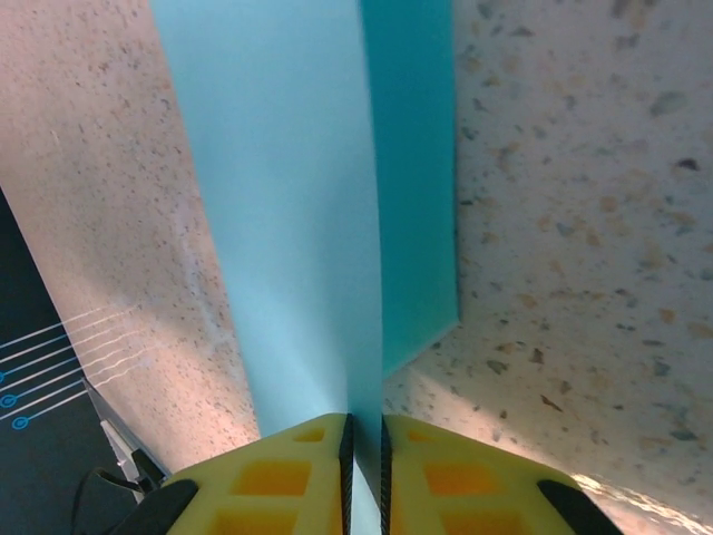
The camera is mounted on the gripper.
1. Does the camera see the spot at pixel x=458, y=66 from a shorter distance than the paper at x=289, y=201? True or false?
True
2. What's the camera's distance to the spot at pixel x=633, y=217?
6.2 centimetres
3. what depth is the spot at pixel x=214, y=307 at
18.3 centimetres
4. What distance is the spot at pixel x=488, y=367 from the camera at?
9.1 centimetres
